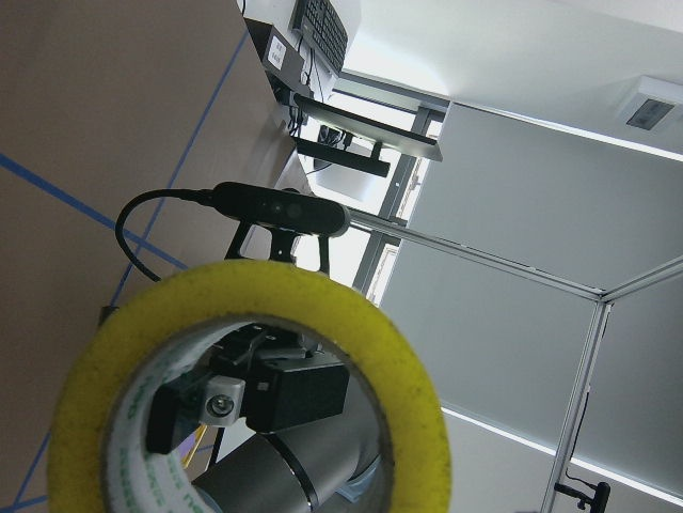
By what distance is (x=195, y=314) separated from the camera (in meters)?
0.145

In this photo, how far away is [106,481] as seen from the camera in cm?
14.3

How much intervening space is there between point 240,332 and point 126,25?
48.3cm

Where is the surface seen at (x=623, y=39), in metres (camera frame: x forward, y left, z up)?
(1.961, -1.122, 0.873)

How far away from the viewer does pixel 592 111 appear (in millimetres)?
2415

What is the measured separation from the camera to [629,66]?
2.082 m

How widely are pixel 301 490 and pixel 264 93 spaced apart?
79.4 centimetres

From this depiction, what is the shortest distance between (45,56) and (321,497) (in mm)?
477

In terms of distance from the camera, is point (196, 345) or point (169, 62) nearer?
point (196, 345)

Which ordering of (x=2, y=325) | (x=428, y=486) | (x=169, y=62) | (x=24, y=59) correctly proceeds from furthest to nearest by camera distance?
(x=169, y=62)
(x=2, y=325)
(x=24, y=59)
(x=428, y=486)

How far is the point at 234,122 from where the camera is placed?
2.933ft

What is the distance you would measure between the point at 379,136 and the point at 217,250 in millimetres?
419

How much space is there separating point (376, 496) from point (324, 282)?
0.217ft

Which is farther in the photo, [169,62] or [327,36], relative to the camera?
[327,36]

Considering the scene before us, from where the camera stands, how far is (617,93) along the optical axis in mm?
2247

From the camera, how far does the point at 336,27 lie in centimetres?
144.0

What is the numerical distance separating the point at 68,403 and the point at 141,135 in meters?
0.586

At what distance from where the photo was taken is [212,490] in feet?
1.101

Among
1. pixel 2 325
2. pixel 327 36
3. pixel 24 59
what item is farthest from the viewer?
pixel 327 36

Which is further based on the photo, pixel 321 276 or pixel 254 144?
pixel 254 144

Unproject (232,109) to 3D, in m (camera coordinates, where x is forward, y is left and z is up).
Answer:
(0.870, 0.192, 0.262)

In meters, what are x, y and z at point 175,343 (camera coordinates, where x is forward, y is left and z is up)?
(0.148, 0.050, -0.025)

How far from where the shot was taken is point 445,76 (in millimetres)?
2541
